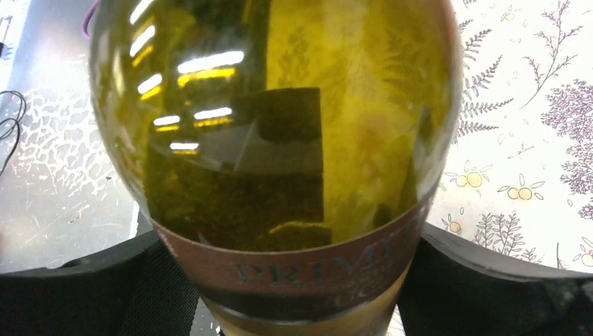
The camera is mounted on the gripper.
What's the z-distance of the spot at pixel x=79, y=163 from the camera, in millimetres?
It's roughly 408 millimetres from the lens.
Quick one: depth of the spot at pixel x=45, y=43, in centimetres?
I'd say 51.3 centimetres.
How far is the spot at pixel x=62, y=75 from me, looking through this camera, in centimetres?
I'd say 47.4 centimetres.
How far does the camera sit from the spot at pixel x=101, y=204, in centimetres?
37.6 centimetres, roughly.
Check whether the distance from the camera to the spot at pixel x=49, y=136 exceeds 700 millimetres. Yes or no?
No.
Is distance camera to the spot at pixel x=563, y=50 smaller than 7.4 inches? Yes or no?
No.
